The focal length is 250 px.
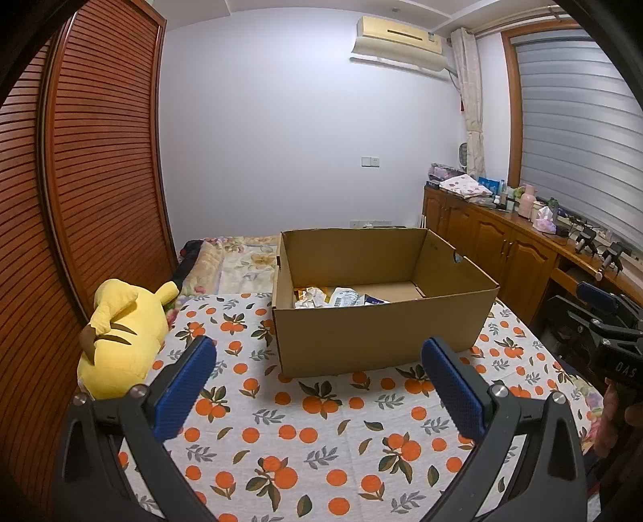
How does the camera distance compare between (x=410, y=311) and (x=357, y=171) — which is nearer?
(x=410, y=311)

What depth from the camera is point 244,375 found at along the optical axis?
0.310 metres

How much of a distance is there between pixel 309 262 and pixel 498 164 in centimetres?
208.0

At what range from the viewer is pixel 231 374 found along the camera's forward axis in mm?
309

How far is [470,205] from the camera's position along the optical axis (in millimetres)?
1591

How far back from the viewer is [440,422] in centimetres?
23.3

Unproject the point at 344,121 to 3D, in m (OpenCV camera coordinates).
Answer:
(0.212, -1.245, 1.855)

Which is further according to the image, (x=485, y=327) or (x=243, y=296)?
(x=243, y=296)

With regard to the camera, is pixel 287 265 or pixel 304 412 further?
pixel 287 265

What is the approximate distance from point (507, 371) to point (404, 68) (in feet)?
8.102

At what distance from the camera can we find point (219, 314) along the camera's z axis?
0.428 meters

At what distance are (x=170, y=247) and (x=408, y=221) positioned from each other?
6.998 ft

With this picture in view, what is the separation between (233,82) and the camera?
60.69 inches

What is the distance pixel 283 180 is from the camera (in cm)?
203.7

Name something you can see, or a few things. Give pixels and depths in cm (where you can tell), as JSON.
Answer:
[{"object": "slatted wooden wardrobe", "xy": [80, 200]}, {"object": "yellow plush toy", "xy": [120, 337], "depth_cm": 40.6}, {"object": "open brown cardboard box", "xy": [377, 337], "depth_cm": 28.4}]

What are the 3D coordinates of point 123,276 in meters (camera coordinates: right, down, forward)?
(-0.747, 0.036, 0.723)

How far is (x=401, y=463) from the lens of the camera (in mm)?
192

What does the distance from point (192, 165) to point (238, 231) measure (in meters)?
0.756
